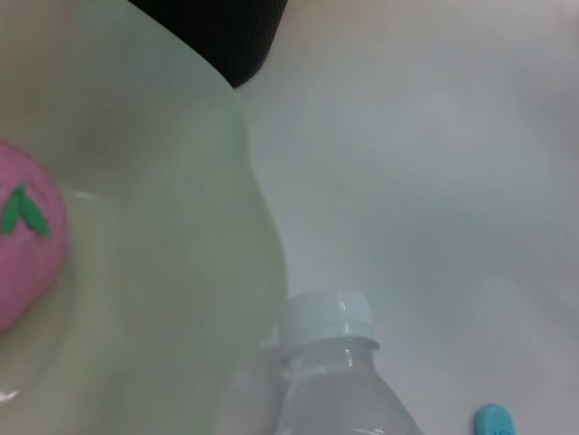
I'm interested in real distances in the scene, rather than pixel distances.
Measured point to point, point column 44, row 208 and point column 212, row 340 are 65 mm apart.
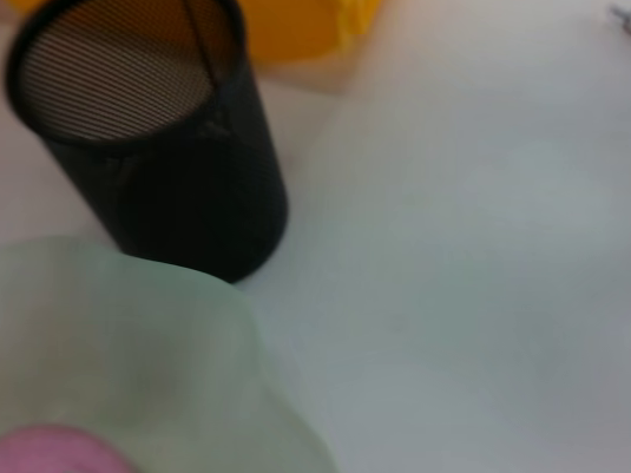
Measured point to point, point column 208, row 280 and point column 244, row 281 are 59 mm apart.
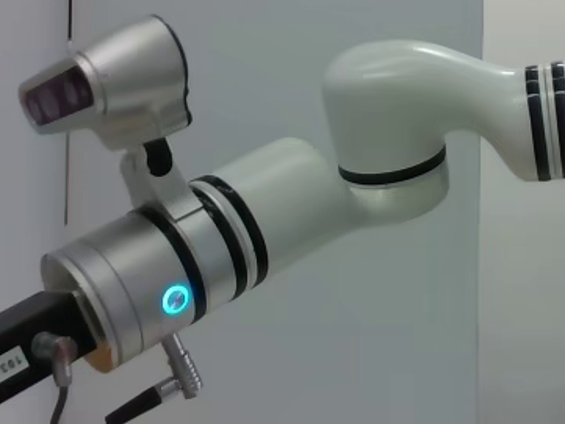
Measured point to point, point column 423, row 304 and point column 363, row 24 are 261 mm apart.
